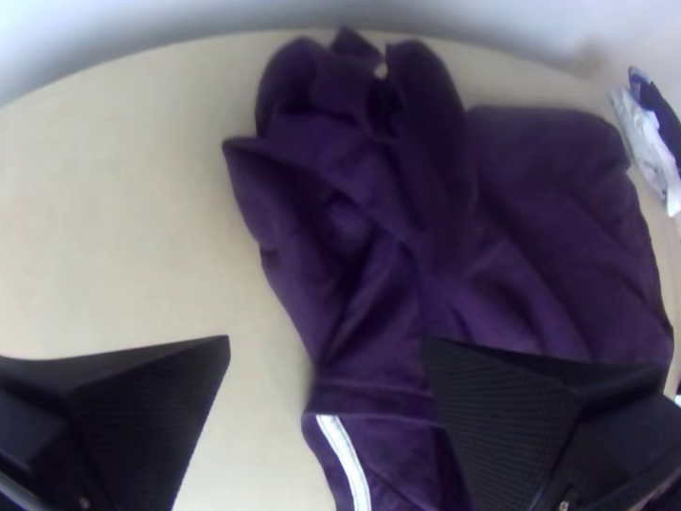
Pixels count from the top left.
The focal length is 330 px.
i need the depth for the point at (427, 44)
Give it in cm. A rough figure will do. 25 cm.
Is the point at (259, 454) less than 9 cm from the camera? No.
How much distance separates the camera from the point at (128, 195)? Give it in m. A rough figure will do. 0.14 m.
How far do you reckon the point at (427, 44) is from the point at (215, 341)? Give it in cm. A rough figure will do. 29 cm.
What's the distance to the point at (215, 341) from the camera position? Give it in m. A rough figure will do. 0.10 m.
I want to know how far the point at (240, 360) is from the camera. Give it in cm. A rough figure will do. 14 cm.
